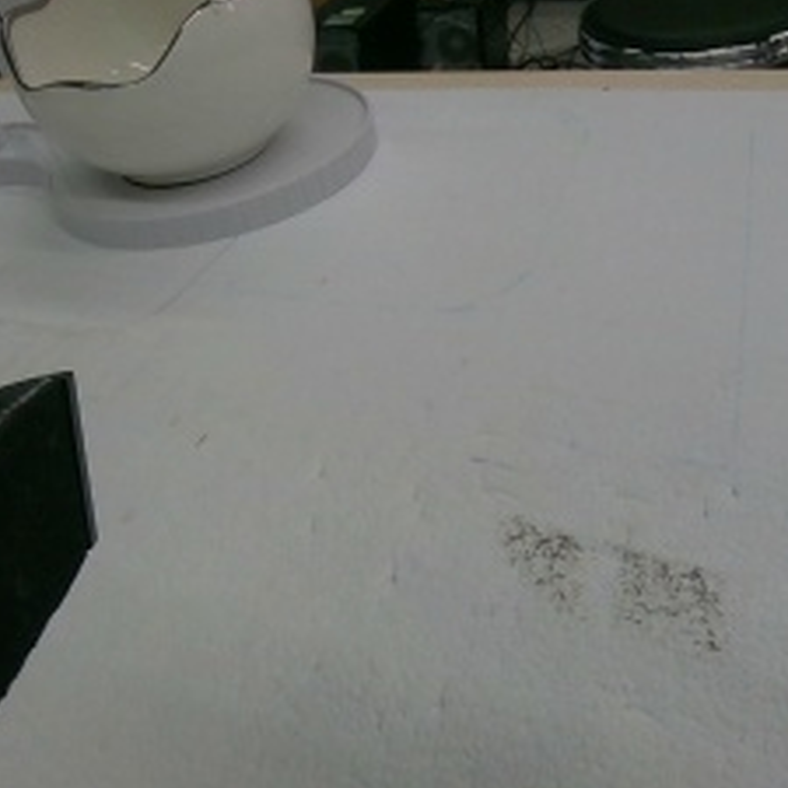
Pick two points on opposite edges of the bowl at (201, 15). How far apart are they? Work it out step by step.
Physical span ≈ 12.9 cm
Edge pixels: (12, 68), (309, 68)
Span in the image = 309 - 12 = 297 px
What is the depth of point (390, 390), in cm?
23.9
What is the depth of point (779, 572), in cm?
17.1
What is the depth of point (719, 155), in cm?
31.8
